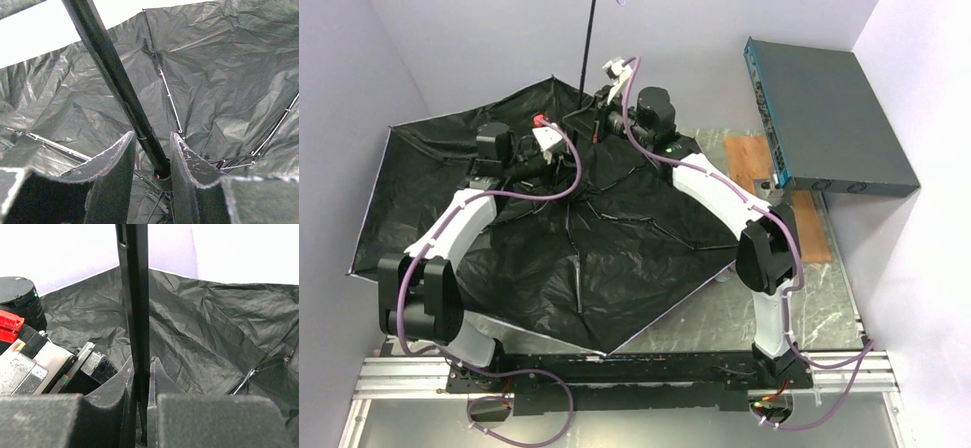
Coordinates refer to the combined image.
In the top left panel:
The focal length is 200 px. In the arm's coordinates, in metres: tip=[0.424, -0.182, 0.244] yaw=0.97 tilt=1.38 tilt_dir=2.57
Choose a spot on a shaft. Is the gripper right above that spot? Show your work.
Shaft: pixel (103, 60)
Spot straight below the gripper: (152, 136)
Offset right in the picture ≈ -0.005 m
Offset up in the picture ≈ 0.004 m
Picture right, in the arm's axes = (cos(yaw), sin(yaw)) = (cos(0.97), sin(0.97)) = (0.565, 0.825)
Picture up, in the arm's axes = (-sin(yaw), cos(yaw)) = (-0.825, 0.565)
Move = offset right × picture right + offset up × picture up = -0.005 × (0.565, 0.825) + 0.004 × (-0.825, 0.565) = (-0.006, -0.002) m
Goal = tip + move = (0.424, -0.182) + (-0.006, -0.002) = (0.418, -0.184) m
Distance to move = √((-0.006)² + (-0.002)²) = 0.006 m
Lined up (within 0.02 m)? 0.006 < 0.02, so yes
